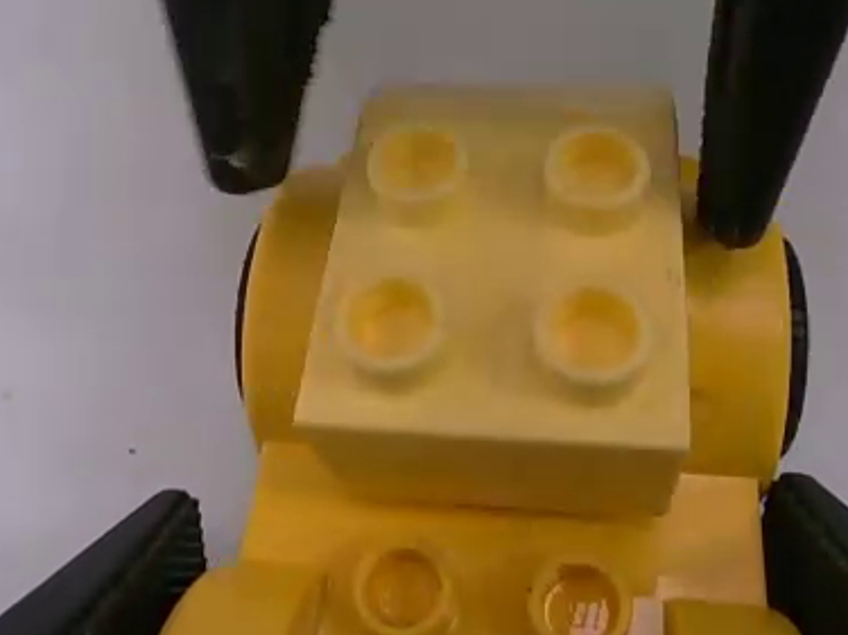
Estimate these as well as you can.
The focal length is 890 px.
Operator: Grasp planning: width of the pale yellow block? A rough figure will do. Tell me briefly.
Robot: The true width of the pale yellow block is 3 cm.
